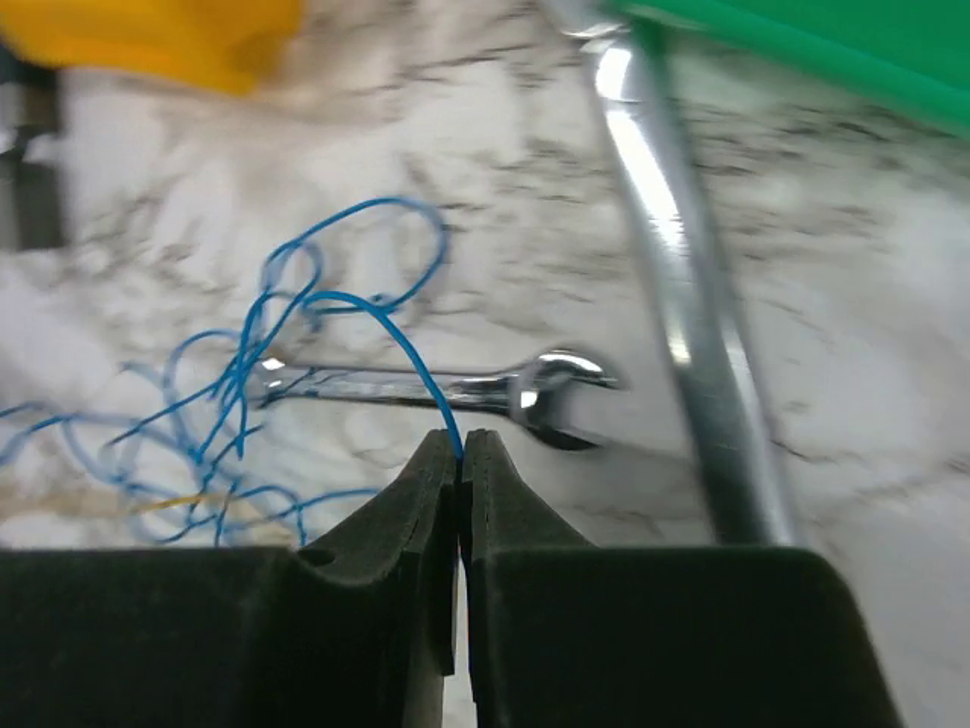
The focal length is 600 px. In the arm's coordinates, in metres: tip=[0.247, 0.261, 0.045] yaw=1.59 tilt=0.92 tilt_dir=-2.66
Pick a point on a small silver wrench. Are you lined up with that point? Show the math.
Small silver wrench: at (523, 393)
Where the gripper would land, going straight down: (513, 429)
Error right in the picture ≈ 0.004 m
Error up in the picture ≈ 0.010 m
Picture right, in the arm's axes = (cos(yaw), sin(yaw)) = (cos(1.59), sin(1.59)) = (-0.019, 1.000)
Picture up, in the arm's axes = (-sin(yaw), cos(yaw)) = (-1.000, -0.019)
Move = error right × picture right + error up × picture up = 0.004 × (-0.019, 1.000) + 0.010 × (-1.000, -0.019) = (-0.010, 0.004) m
New position = tip + move = (0.247, 0.261) + (-0.010, 0.004) = (0.237, 0.265) m
Distance to move = √((-0.010)² + 0.004²) = 0.011 m
Lined up (within 0.02 m)? 0.011 < 0.02, so yes
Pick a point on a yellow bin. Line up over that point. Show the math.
Yellow bin: at (214, 44)
Where the gripper would land, going straight down: (513, 429)
Error right in the picture ≈ -0.071 m
Error up in the picture ≈ 0.109 m
Picture right, in the arm's axes = (cos(yaw), sin(yaw)) = (cos(1.59), sin(1.59)) = (-0.019, 1.000)
Picture up, in the arm's axes = (-sin(yaw), cos(yaw)) = (-1.000, -0.019)
Move = error right × picture right + error up × picture up = -0.071 × (-0.019, 1.000) + 0.109 × (-1.000, -0.019) = (-0.108, -0.073) m
New position = tip + move = (0.247, 0.261) + (-0.108, -0.073) = (0.139, 0.188) m
Distance to move = √((-0.108)² + (-0.073)²) = 0.130 m
Lined up before moving (within 0.02 m)? 0.130 ≥ 0.02, so no
